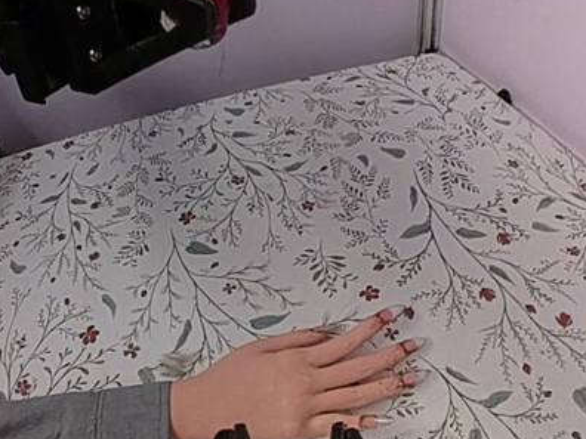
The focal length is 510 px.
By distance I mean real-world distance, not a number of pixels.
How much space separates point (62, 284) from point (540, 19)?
2.103 ft

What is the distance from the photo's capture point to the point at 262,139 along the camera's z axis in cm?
61.3

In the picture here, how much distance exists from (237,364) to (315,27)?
56.6 cm

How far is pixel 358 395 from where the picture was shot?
1.126ft

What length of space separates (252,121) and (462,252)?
0.33 metres

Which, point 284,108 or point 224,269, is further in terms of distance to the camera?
point 284,108

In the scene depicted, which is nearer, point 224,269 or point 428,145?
point 224,269

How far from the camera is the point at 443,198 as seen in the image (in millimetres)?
514

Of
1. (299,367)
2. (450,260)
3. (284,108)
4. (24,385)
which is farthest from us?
(284,108)

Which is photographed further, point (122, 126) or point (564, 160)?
point (122, 126)

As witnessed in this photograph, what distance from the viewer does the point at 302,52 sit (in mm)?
766

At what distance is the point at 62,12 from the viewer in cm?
19.0

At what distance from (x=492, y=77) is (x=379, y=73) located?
0.571ft

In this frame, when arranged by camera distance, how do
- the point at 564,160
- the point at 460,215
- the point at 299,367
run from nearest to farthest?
the point at 299,367, the point at 460,215, the point at 564,160

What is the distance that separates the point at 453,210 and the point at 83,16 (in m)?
0.41

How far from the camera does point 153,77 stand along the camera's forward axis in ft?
2.33

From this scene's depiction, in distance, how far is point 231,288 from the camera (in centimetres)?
44.7

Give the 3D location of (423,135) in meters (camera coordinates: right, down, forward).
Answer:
(0.161, -0.102, 0.600)

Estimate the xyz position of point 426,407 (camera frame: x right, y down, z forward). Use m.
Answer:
(0.100, 0.140, 0.351)

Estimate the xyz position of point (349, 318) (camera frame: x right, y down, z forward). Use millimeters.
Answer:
(48, 83, 415)

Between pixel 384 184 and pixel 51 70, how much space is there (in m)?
0.39

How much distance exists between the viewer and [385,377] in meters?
0.37

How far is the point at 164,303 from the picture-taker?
17.24 inches
